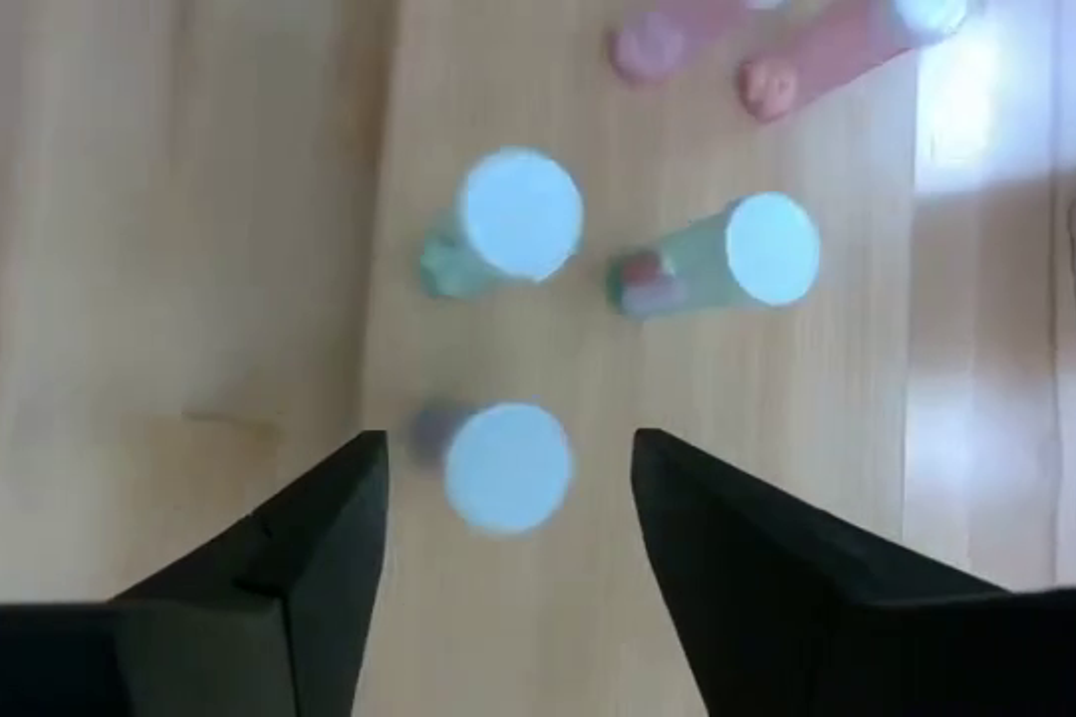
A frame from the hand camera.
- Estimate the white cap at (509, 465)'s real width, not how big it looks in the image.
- Around 2.7 centimeters across.
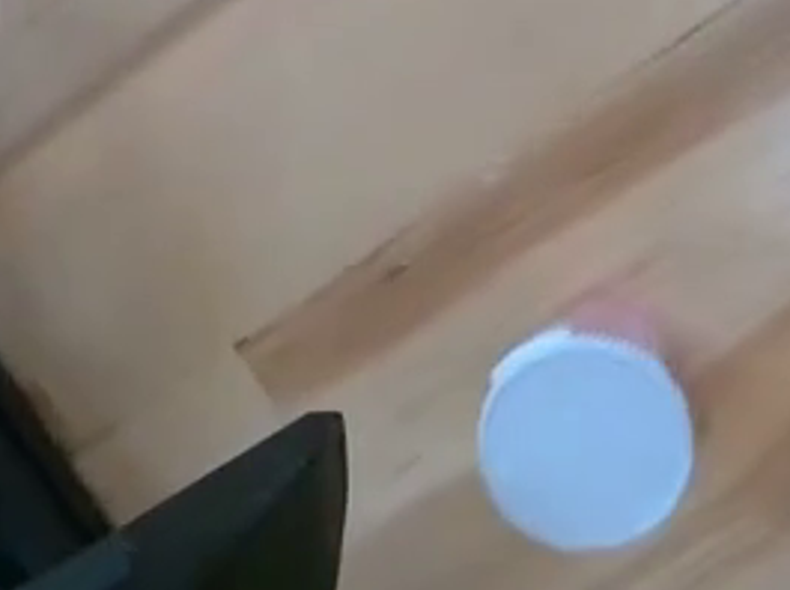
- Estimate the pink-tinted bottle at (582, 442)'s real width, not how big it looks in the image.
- Around 2.7 centimeters across.
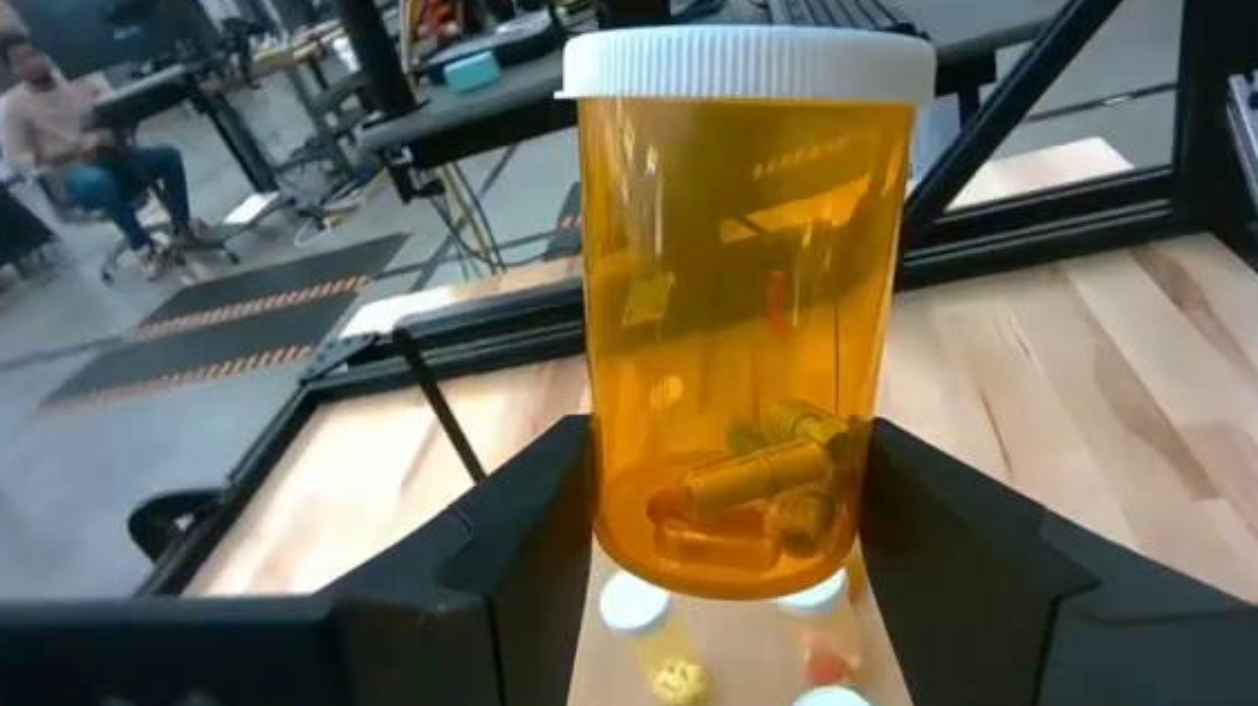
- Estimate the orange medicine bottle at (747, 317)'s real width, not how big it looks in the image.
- Around 3.7 centimeters across.
